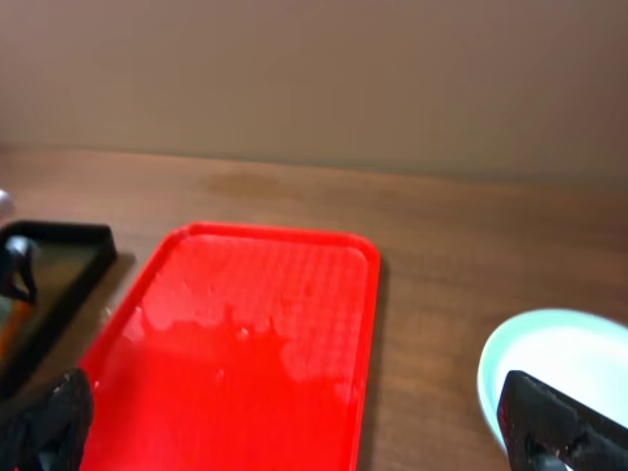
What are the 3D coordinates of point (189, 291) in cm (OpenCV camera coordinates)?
(-15.7, 7.0, 52.6)

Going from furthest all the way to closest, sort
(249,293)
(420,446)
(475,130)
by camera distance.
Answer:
(475,130) > (249,293) > (420,446)

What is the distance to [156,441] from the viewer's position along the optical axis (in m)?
0.38

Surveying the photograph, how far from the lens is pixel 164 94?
72.5 cm

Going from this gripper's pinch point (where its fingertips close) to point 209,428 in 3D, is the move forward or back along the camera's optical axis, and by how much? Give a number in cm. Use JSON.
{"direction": "forward", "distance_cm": 29.5}

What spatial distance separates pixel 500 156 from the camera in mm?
652

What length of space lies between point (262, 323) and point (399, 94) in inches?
15.27

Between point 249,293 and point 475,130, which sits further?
point 475,130

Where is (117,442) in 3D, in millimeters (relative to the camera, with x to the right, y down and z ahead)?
(-183, 192, 383)

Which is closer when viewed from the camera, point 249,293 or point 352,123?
point 249,293

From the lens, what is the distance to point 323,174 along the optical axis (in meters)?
0.72

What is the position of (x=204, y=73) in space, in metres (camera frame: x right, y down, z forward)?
(-0.179, -0.263, 0.681)

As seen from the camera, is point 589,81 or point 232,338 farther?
point 589,81

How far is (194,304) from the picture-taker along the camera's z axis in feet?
1.67

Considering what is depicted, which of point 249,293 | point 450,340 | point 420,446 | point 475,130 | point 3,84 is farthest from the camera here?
point 3,84

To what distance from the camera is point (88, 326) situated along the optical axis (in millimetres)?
493

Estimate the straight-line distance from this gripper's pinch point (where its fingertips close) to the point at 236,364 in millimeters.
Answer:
370

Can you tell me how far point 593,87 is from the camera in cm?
56.2

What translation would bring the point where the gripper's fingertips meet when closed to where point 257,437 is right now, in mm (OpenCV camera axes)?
(-48, 148, 287)

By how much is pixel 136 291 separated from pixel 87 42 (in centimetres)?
46.0

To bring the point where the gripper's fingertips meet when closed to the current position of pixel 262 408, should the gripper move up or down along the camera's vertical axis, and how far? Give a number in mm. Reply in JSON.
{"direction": "down", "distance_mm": 131}

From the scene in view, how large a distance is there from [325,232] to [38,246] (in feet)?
1.40

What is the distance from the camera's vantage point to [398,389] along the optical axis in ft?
1.36

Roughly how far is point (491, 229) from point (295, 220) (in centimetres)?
27.2

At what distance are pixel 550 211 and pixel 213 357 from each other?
1.623 feet

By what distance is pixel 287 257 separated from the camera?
56.2cm

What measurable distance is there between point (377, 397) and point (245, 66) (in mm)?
515
